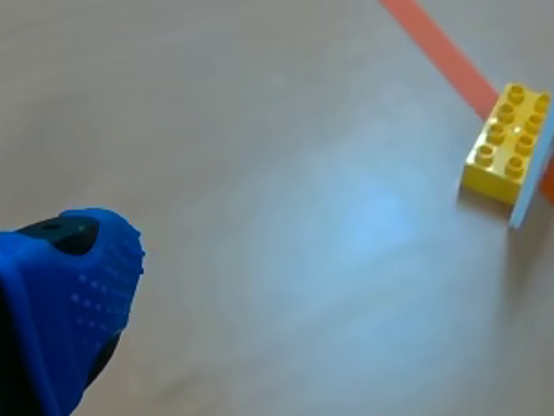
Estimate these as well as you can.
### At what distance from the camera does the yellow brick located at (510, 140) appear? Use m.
About 0.35 m

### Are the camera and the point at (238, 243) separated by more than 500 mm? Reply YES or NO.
NO

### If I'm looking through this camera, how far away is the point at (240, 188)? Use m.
About 0.37 m

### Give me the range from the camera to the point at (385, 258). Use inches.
About 13 in

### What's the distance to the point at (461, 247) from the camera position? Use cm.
About 34 cm

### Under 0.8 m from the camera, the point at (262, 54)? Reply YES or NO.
YES

